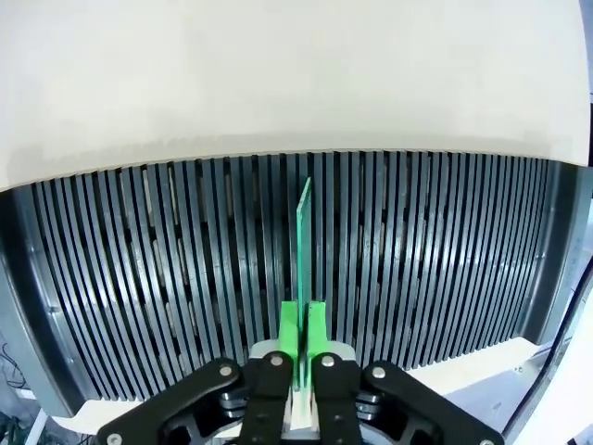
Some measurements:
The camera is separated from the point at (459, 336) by 10.0in.
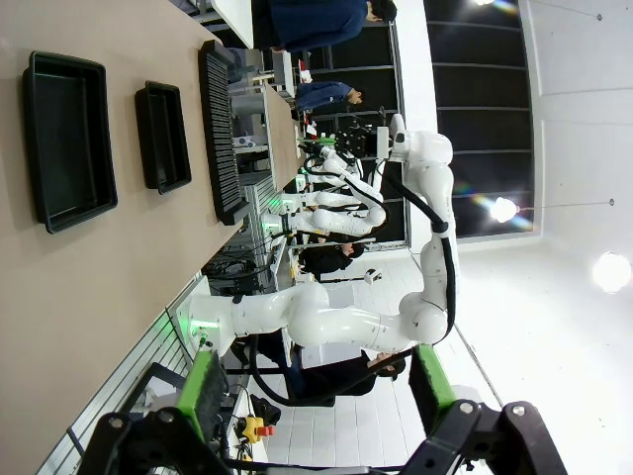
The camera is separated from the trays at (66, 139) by 13.2in.
